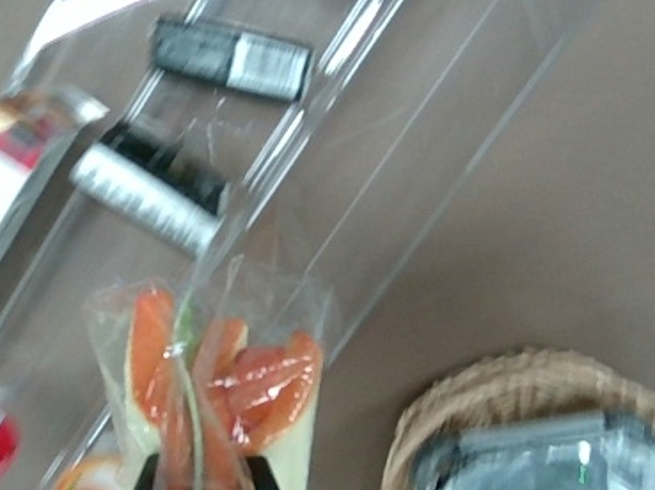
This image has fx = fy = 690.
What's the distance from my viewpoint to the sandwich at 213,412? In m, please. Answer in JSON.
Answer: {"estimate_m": 0.153}
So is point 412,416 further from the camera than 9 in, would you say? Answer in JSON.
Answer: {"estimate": true}
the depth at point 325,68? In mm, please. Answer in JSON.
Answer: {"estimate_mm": 455}
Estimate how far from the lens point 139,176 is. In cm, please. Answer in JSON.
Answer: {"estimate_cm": 32.3}
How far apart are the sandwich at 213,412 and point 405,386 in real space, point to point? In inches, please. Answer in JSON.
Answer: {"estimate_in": 15.0}
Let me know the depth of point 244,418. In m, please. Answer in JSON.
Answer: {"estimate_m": 0.155}
